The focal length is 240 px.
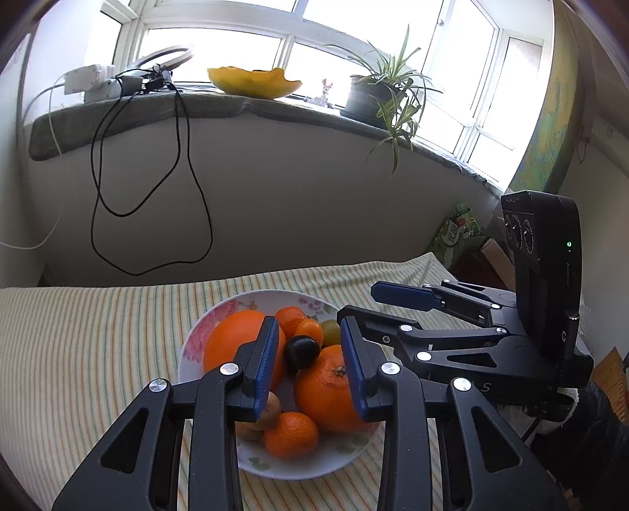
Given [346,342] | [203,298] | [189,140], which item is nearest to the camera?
[346,342]

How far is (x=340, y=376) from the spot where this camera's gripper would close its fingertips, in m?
0.054

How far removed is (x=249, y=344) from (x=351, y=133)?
46.0 cm

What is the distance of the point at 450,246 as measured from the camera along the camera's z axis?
76.0 cm

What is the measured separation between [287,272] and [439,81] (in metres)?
1.745

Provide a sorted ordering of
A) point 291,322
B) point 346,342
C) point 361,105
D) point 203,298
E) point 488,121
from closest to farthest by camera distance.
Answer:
1. point 346,342
2. point 291,322
3. point 203,298
4. point 361,105
5. point 488,121

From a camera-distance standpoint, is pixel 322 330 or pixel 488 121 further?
pixel 488 121

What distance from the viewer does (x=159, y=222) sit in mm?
389

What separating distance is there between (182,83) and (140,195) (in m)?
0.842

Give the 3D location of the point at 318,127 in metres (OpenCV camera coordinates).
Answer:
(0.016, -0.249, 0.402)

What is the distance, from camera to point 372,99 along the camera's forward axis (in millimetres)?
415

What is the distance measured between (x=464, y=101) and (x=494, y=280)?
158.4 centimetres

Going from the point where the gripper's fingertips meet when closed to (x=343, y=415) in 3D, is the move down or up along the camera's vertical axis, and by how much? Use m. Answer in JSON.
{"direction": "down", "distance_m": 0.069}

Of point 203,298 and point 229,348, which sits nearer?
point 229,348

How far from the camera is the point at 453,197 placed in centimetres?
70.8

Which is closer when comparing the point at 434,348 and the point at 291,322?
the point at 434,348

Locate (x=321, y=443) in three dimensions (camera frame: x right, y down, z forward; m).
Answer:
(0.009, 0.141, 0.147)

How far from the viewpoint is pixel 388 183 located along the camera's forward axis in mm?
559

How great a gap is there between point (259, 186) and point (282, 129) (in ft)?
0.384

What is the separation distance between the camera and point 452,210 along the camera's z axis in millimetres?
750

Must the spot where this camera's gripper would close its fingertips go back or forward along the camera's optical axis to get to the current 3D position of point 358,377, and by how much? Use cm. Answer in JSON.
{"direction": "back", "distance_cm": 5.6}

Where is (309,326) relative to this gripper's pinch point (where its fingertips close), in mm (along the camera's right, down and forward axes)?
(-1, 18, 58)

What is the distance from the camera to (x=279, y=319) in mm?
205

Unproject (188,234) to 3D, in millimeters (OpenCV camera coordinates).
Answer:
(-240, -53, 435)

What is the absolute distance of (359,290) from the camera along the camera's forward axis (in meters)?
0.326

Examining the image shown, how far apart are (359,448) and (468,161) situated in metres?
2.237

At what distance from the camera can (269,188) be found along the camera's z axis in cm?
44.9
